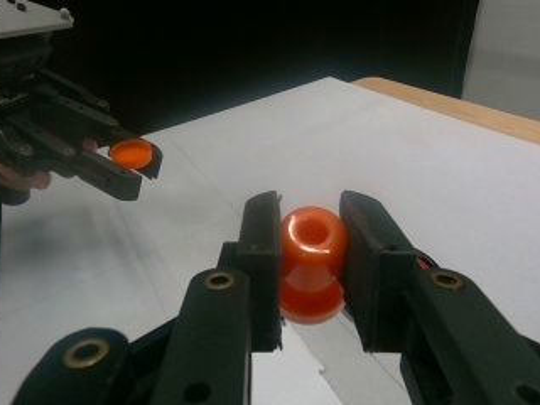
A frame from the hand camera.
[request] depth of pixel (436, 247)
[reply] 0.271 m, roughly.
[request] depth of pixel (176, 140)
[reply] 0.482 m, roughly.
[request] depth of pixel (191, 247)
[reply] 0.308 m, roughly.
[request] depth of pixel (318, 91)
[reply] 0.562 m, roughly.
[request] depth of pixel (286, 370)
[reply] 0.209 m, roughly.
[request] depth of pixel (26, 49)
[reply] 0.221 m, roughly.
